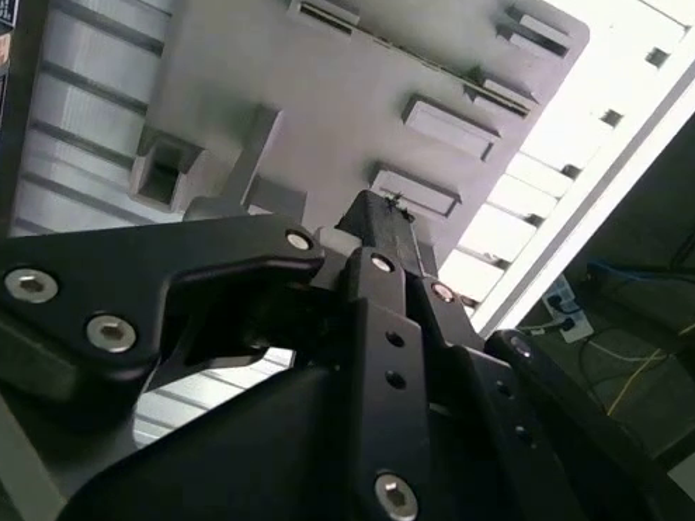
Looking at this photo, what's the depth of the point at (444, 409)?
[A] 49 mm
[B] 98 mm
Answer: B
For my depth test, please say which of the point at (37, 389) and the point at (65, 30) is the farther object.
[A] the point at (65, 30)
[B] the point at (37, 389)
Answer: A
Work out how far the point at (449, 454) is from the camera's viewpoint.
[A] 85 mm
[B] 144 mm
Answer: A
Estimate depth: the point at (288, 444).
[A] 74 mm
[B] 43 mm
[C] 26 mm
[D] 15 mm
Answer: A
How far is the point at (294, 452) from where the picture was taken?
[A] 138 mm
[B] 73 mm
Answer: B
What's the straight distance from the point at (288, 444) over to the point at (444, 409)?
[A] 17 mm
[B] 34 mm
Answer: B
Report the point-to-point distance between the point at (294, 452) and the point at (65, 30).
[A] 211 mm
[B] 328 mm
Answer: B
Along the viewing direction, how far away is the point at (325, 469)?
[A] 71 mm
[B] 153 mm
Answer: A
